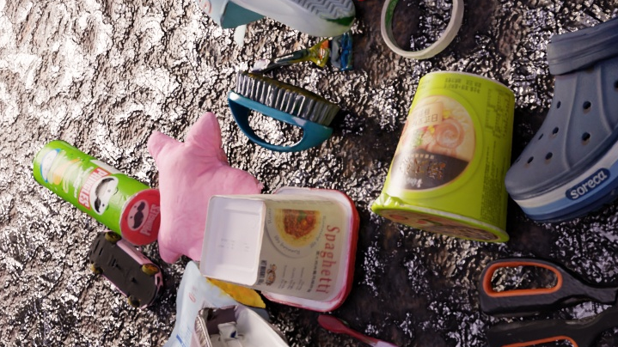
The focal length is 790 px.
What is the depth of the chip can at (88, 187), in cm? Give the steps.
Edge pixels: (35, 154), (159, 225)
True size across the line of sight ≈ 18.3 cm
Apparent size = √((159 − 35)² + (225 − 154)²) = 143 px
Distance = focal length × true size / apparent size = 790 × 18.3 / 143 = 101.1 cm
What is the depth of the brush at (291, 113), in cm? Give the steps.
Edge pixels: (227, 95), (332, 131)
True size across the line of sight ≈ 11.6 cm
Apparent size = √((332 − 227)² + (131 − 95)²) = 111 px
Distance = focal length × true size / apparent size = 790 × 11.6 / 111 = 82.6 cm
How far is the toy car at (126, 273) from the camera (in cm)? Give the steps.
Edge pixels: (92, 242), (157, 296)
True size across the line of sight ≈ 10.4 cm
Apparent size = √((157 − 92)² + (296 − 242)²) = 85 px
Distance = focal length × true size / apparent size = 790 × 10.4 / 85 = 96.7 cm
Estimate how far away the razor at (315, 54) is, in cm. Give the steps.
Edge pixels: (251, 71), (352, 37)
True size across the line of sight ≈ 11.5 cm
Apparent size = √((352 − 251)² + (71 − 37)²) = 107 px
Distance = focal length × true size / apparent size = 790 × 11.5 / 107 = 84.9 cm
